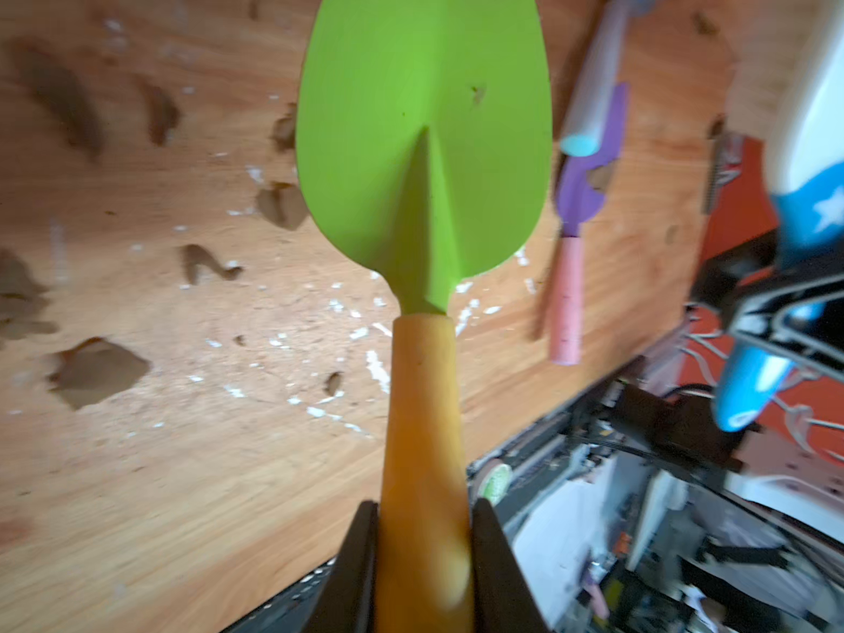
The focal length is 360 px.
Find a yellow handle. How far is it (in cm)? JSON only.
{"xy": [425, 579], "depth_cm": 6.8}
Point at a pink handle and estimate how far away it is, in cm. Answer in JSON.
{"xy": [566, 302], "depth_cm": 30.7}
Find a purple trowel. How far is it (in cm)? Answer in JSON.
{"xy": [587, 172], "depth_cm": 30.7}
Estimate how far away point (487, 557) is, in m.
0.074
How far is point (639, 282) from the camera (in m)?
0.457
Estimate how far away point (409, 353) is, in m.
0.091
